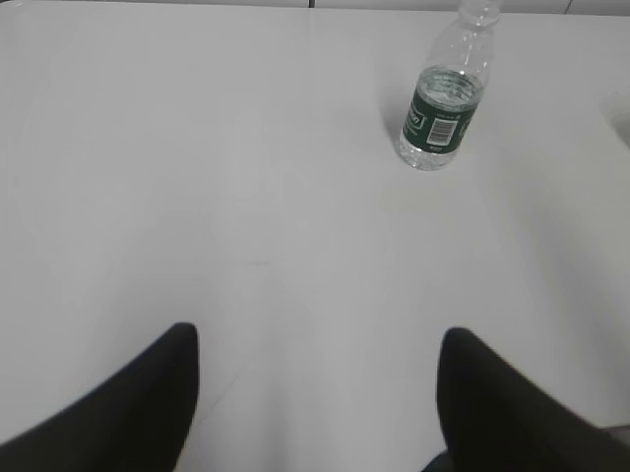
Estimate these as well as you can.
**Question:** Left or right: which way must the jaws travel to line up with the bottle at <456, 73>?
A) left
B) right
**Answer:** B

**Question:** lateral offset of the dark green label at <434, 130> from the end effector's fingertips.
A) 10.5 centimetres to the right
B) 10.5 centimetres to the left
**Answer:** A

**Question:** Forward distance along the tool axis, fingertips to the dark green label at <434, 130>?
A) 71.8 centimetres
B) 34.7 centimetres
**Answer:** B

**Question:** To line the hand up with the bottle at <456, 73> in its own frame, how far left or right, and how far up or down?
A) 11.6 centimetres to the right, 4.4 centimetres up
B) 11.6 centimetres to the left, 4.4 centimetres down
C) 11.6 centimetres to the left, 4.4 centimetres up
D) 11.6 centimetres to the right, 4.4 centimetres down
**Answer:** A

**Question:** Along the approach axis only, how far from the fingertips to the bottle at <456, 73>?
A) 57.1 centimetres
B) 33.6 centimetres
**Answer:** B

